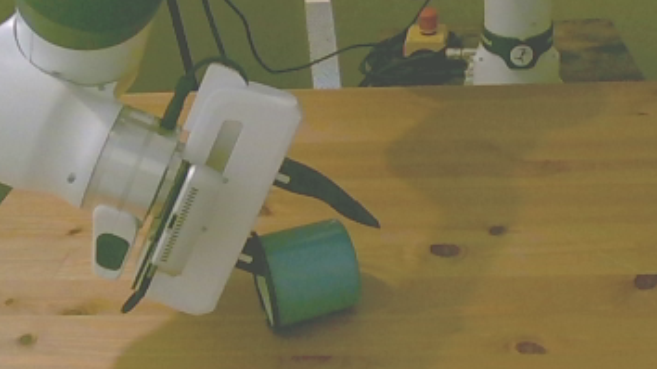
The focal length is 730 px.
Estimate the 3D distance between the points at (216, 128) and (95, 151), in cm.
8.7
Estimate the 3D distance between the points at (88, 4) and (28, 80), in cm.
8.4
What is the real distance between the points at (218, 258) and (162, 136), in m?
0.113
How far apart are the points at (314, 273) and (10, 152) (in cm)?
25.1
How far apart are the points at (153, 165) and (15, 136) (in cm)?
9.2
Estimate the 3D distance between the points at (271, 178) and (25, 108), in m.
0.184
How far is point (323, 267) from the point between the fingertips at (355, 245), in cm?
3.4
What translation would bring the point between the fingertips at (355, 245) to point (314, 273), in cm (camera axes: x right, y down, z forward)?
-3.4, 2.2, -1.1
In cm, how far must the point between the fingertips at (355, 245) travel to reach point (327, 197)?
5.9
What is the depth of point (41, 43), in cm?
52.1
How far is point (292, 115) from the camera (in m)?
0.563
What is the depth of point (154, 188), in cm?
53.6
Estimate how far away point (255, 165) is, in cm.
57.0
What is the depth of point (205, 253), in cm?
58.8
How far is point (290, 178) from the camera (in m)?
0.587
